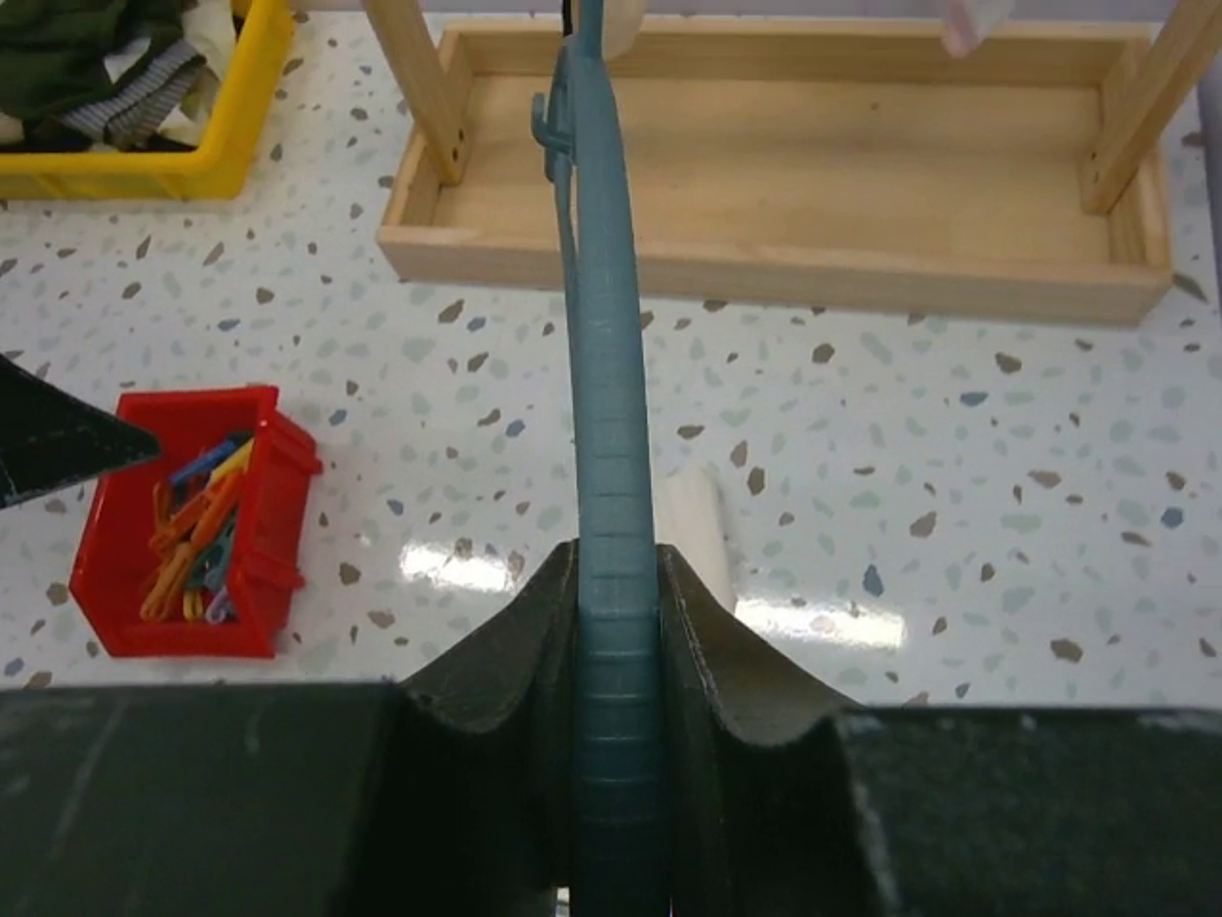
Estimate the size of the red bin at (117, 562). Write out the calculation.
Real size ≈ 18.3 cm
Opposite edges: (175, 655), (215, 391)
Size in pixels = √((215 - 175)² + (655 - 391)²) = 267 px
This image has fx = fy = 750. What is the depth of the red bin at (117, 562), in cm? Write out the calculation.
Depth = focal length · real size / size in pixels = 750 · 18.3 / 267 = 51.4 cm
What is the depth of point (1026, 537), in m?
0.500
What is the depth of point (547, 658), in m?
0.088
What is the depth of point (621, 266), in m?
0.129
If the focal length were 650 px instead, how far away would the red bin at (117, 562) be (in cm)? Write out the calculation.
Depth = focal length · real size / size in pixels = 650 · 18.3 / 267 = 44.6 cm
